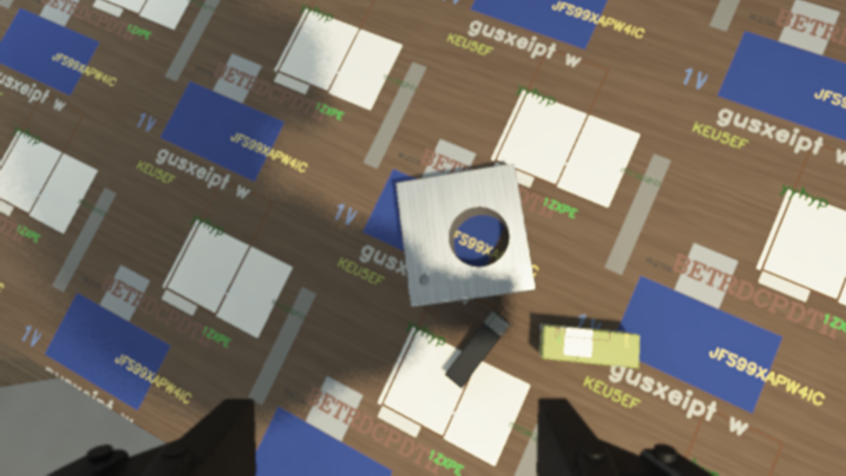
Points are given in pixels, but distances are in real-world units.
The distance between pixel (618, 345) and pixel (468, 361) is 3.6 in.
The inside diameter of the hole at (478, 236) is 1.6 in.
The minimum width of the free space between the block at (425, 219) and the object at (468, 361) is 0.4 in.
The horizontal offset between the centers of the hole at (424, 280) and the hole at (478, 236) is 1.7 in.
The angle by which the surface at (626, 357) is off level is 0 degrees.
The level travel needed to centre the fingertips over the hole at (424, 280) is 2.2 in.
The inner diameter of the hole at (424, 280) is 0.3 in.
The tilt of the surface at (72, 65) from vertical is 90 degrees.
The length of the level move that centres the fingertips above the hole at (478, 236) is 3.2 in.
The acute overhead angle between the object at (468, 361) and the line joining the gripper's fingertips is 52 degrees.
